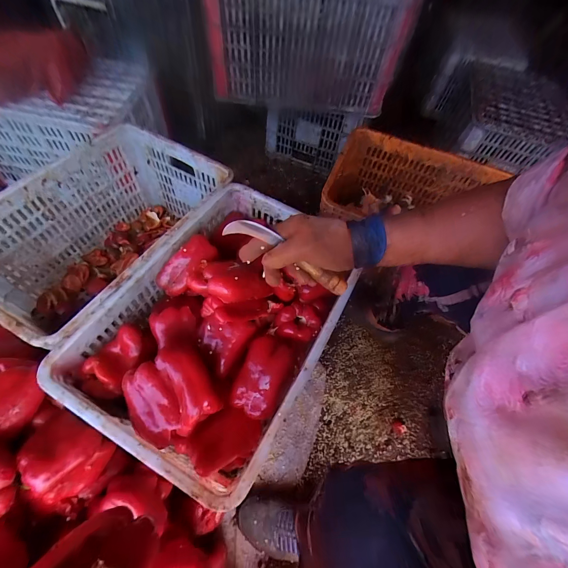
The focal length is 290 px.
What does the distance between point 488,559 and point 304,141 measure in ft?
3.742

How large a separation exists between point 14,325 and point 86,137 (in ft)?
1.742

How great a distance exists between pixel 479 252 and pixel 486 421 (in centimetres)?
21.3

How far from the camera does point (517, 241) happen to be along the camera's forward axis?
26.9 centimetres

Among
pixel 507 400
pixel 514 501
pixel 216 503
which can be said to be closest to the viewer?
pixel 514 501

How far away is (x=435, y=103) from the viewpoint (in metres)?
1.512

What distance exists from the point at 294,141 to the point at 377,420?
95.9 centimetres

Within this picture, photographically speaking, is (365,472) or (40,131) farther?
(40,131)

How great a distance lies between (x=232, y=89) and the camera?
31.52 inches

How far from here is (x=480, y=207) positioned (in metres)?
0.339

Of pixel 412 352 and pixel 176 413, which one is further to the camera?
pixel 412 352

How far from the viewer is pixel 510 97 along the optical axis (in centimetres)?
109.5

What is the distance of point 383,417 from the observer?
0.714m

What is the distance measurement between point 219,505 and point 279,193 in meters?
0.974

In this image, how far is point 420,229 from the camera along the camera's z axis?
348 mm

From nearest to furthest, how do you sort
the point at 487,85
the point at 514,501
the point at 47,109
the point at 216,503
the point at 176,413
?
the point at 514,501, the point at 216,503, the point at 176,413, the point at 47,109, the point at 487,85

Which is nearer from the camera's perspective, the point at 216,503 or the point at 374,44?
the point at 216,503

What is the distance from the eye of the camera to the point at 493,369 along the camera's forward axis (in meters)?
0.227

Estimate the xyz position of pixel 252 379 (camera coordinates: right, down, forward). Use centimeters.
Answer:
(-5.2, 15.7, 47.7)

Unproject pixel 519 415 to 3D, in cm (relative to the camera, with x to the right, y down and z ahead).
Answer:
(16.1, 9.0, 19.8)

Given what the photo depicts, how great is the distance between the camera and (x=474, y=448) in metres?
0.222

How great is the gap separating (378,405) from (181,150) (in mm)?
795

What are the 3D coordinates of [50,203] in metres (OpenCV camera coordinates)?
(-0.613, -0.212, 0.760)
